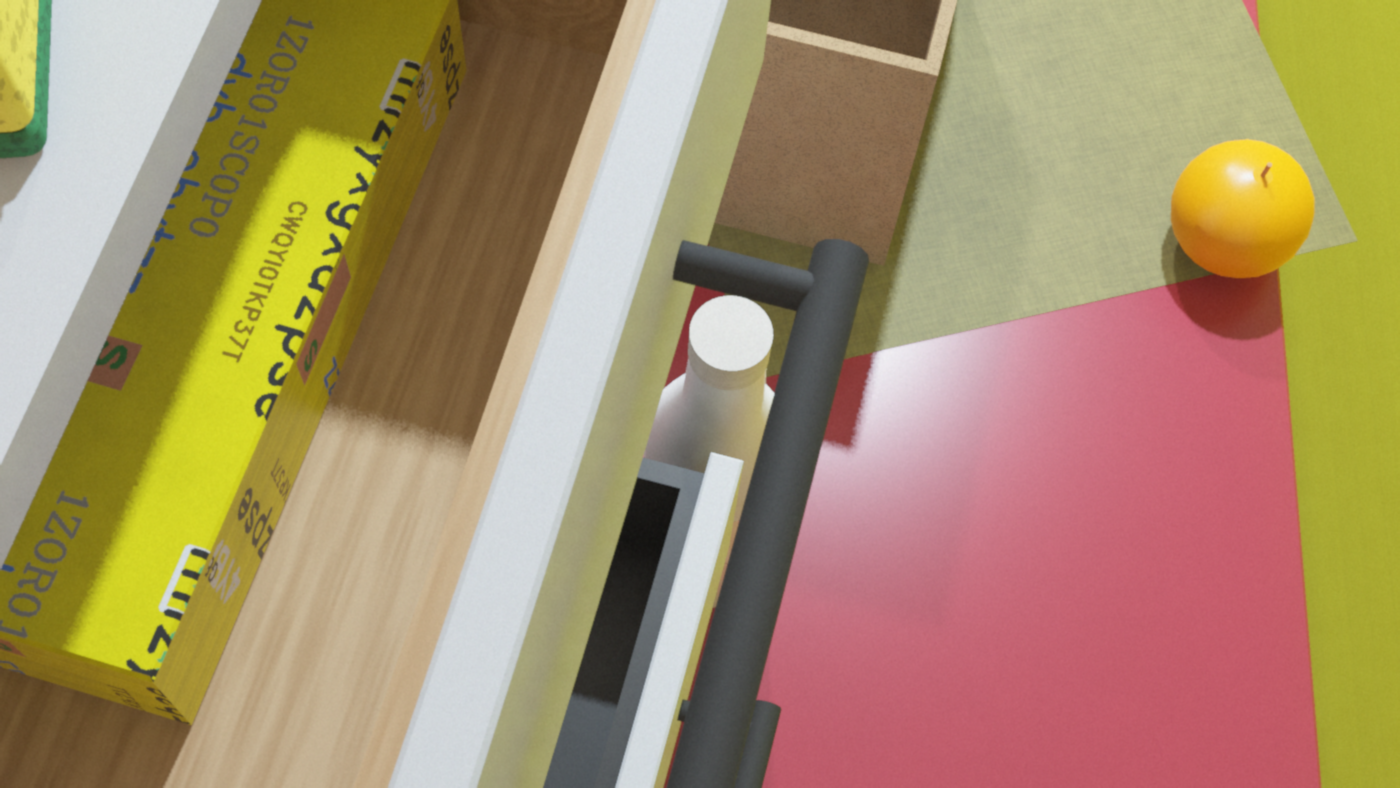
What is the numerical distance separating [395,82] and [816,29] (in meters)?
0.631

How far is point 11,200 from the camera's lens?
0.874 feet

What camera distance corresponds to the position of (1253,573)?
2.793 feet

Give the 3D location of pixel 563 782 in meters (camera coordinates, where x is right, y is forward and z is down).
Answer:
(-0.052, 0.669, 0.147)

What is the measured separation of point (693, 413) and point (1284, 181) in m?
0.368

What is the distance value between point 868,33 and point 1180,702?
0.395 m

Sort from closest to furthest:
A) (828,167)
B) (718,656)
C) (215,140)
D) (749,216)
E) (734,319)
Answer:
(718,656) → (215,140) → (734,319) → (828,167) → (749,216)

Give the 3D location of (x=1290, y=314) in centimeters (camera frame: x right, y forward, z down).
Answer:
(53.4, 159.2, -7.2)

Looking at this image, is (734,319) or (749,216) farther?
(749,216)

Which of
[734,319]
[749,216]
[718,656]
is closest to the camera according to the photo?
[718,656]

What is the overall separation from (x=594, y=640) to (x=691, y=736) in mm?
401

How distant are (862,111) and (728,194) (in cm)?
11.4

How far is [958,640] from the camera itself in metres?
0.831

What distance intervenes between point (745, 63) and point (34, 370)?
0.561ft

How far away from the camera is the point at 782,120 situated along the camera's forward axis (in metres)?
0.820

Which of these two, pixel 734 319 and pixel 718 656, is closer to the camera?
pixel 718 656

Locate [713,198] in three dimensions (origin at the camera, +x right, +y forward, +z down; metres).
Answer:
(0.003, 0.378, -0.042)

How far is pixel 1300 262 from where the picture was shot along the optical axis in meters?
1.577

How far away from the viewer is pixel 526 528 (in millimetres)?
265

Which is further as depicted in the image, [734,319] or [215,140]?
[734,319]

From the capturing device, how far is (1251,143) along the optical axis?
2.899ft

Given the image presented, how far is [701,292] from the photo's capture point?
0.903 m

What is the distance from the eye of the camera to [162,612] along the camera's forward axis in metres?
0.317
